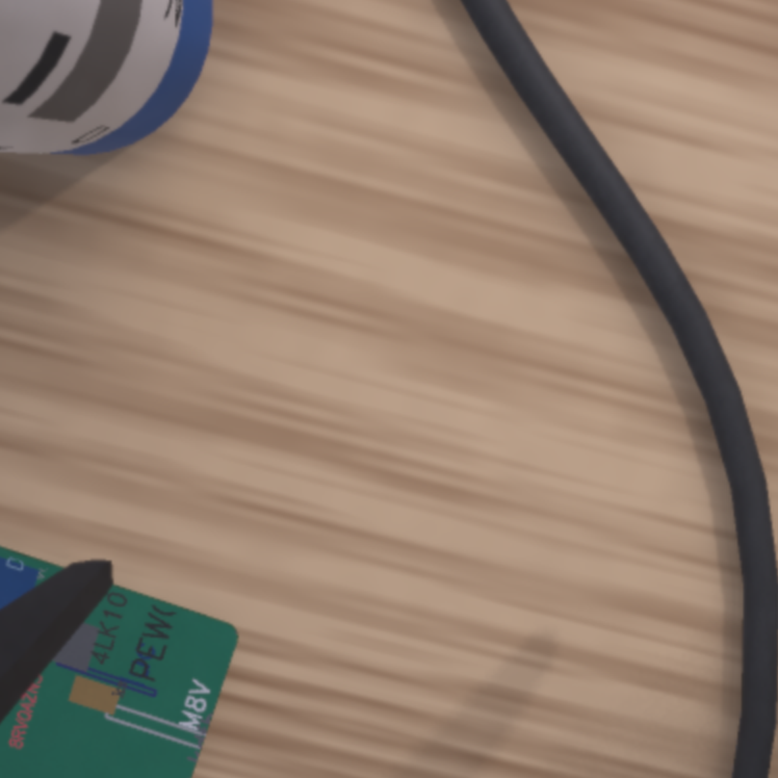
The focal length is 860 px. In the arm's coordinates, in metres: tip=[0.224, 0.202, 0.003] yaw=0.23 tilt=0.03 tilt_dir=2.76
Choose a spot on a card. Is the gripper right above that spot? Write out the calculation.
Card: at (99, 692)
Spot straight below the gripper: (470, 460)
Offset right in the image ≈ -0.073 m
Offset up in the image ≈ -0.051 m
Image right, in the arm's axes = (cos(yaw), sin(yaw)) = (cos(0.23), sin(0.23)) = (0.974, 0.228)
Image up, in the arm's axes = (-sin(yaw), cos(yaw)) = (-0.228, 0.974)
Move = offset right × image right + offset up × image up = -0.073 × (0.974, 0.228) + (-0.051) × (-0.228, 0.974) = (-0.059, -0.066) m
New position = tip + move = (0.224, 0.202) + (-0.059, -0.066) = (0.165, 0.136) m
Distance to move = √((-0.059)² + (-0.066)²) = 0.089 m
Lined up (within 0.02 m)? 0.089 ≥ 0.02, so no
